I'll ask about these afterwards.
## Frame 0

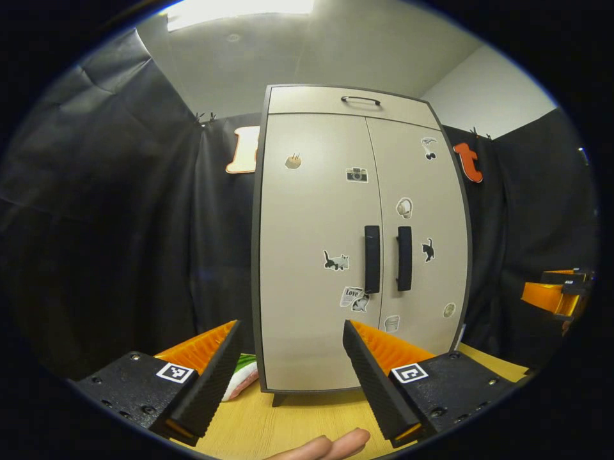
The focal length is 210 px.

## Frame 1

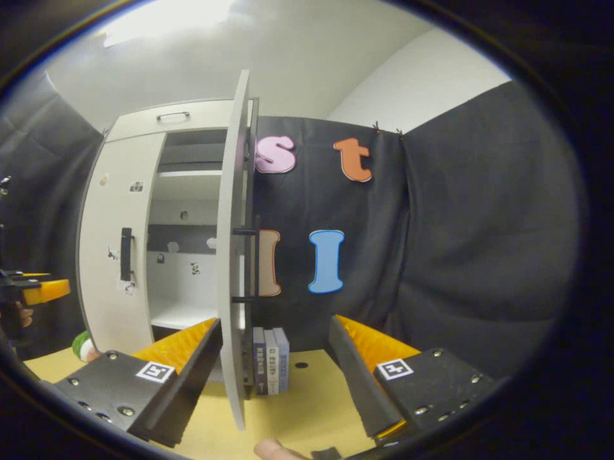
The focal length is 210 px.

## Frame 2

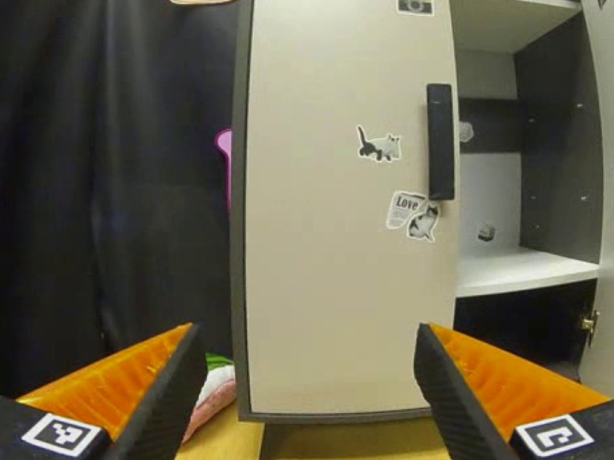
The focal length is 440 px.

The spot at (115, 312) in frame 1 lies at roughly 304 millimeters from the camera.
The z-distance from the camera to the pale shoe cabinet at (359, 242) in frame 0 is 397 millimeters.
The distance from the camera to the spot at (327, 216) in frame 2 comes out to 477 millimeters.
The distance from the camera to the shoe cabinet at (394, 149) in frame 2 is 466 millimeters.
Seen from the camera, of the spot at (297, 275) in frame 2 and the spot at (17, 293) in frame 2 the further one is the spot at (17, 293) in frame 2.
